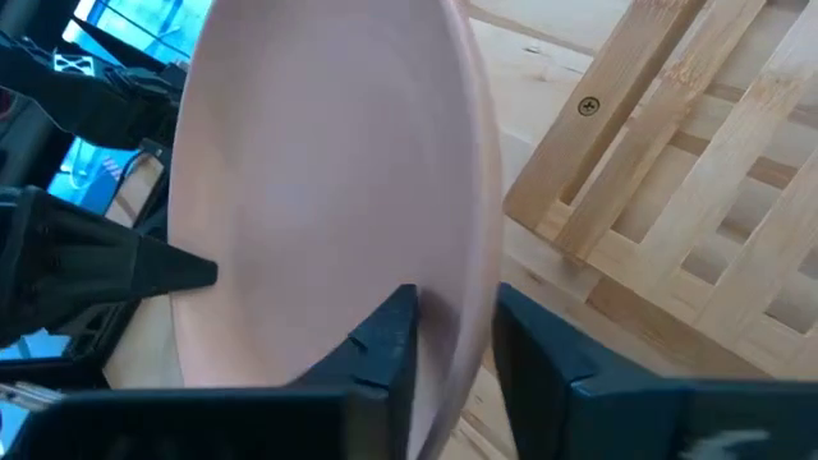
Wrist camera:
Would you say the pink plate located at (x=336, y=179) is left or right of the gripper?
left
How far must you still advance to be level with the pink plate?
~0.056 m
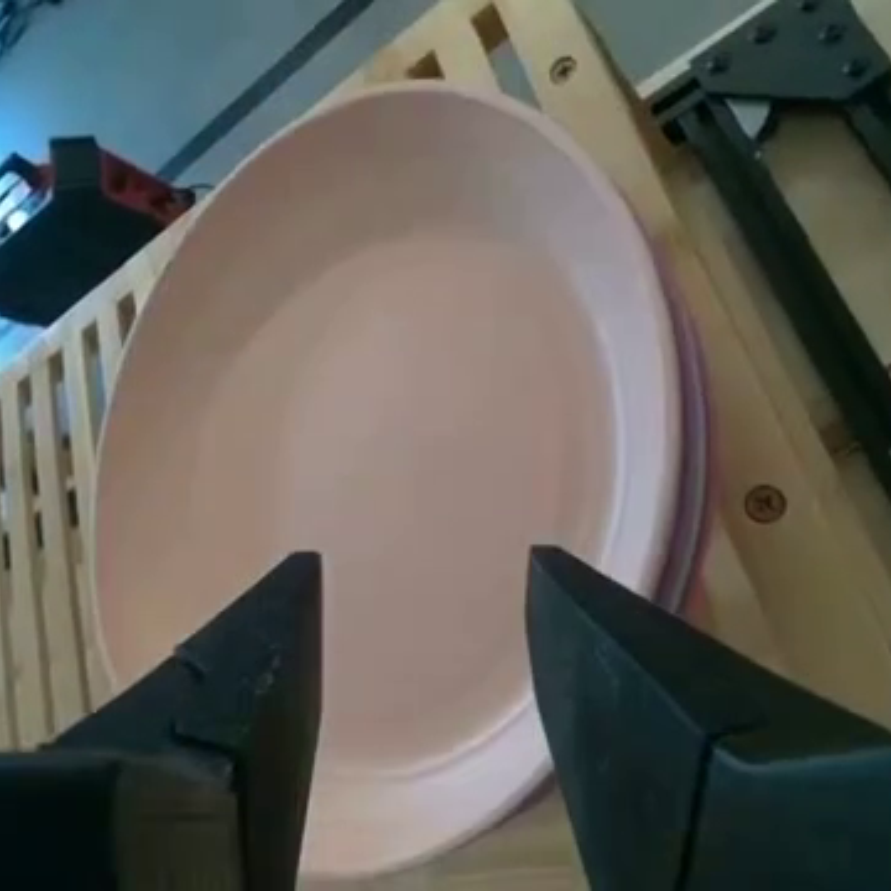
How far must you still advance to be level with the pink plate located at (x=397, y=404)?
~0.145 m
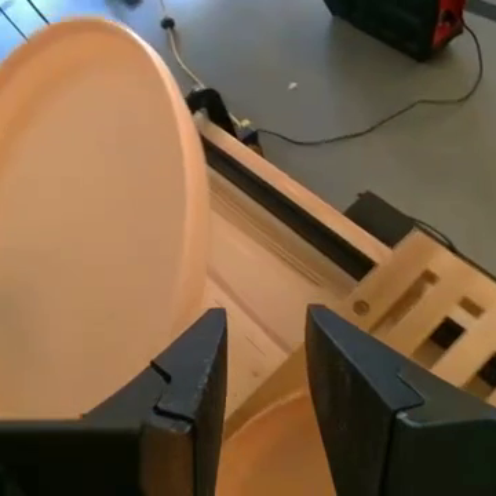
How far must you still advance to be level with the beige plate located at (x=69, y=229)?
~0.093 m
